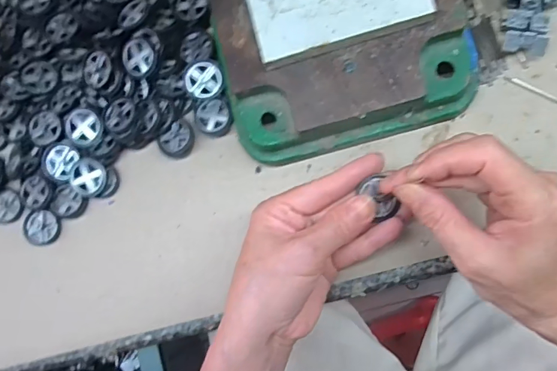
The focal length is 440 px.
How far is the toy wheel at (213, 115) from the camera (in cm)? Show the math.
Opposite edges: (216, 97), (216, 137)
Physical span ~ 2.8 cm
Span in pixels = 137 - 97 = 40 px
Depth = focal length * physical span / span in pixels = 440 * 2.8 / 40 = 30.8 cm
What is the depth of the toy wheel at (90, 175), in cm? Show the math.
Opposite edges: (88, 157), (88, 197)
Physical span ~ 3.0 cm
Span in pixels = 197 - 157 = 40 px
Depth = focal length * physical span / span in pixels = 440 * 3.0 / 40 = 33.0 cm
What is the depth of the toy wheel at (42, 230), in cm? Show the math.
Opposite edges: (22, 227), (61, 227)
Physical span ~ 2.9 cm
Span in pixels = 61 - 22 = 39 px
Depth = focal length * physical span / span in pixels = 440 * 2.9 / 39 = 32.7 cm
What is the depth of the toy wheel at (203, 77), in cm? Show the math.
Opposite edges: (183, 79), (223, 79)
Physical span ~ 2.9 cm
Span in pixels = 223 - 183 = 40 px
Depth = focal length * physical span / span in pixels = 440 * 2.9 / 40 = 31.9 cm
